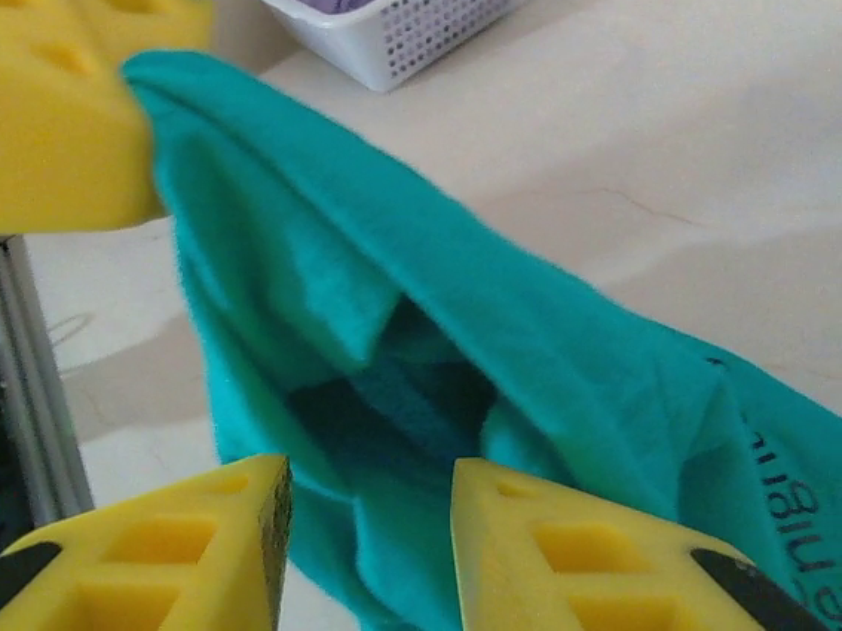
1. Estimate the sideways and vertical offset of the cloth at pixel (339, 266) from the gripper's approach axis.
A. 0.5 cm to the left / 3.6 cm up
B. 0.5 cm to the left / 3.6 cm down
A
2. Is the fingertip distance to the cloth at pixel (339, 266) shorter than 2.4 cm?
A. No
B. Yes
A
